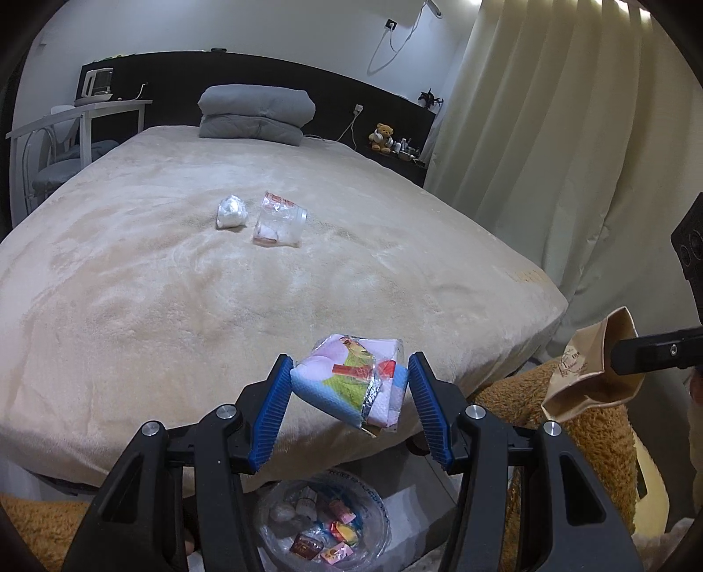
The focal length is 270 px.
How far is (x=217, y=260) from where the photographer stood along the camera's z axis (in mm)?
323

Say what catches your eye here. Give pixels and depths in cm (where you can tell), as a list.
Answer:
- white desk (84, 115)
- beige bed (176, 308): 23.6 cm
- crumpled white tissue (231, 212): 38.7 cm
- folded grey duvet (257, 112): 119.6 cm
- colourful foil snack packet (347, 374): 10.9 cm
- clear plastic cup (279, 220)

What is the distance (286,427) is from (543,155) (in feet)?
5.40

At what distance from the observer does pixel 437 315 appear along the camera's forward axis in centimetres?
38.7

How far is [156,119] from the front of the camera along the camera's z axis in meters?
1.19

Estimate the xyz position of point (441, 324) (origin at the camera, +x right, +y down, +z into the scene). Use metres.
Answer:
(0.128, 0.045, 0.378)

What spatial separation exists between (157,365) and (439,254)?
1.744 ft

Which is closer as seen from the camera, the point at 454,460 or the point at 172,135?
the point at 454,460

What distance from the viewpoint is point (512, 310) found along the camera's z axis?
19.32 inches

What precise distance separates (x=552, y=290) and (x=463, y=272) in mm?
392

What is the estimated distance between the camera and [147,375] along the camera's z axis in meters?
0.18

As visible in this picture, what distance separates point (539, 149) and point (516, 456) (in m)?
1.67

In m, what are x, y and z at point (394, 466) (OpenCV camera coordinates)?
(0.113, 0.470, 0.630)

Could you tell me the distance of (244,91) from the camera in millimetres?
1114

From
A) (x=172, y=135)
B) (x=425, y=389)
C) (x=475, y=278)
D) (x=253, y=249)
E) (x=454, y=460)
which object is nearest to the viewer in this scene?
(x=454, y=460)

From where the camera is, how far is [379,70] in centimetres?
167.5

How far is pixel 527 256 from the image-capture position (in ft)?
3.89
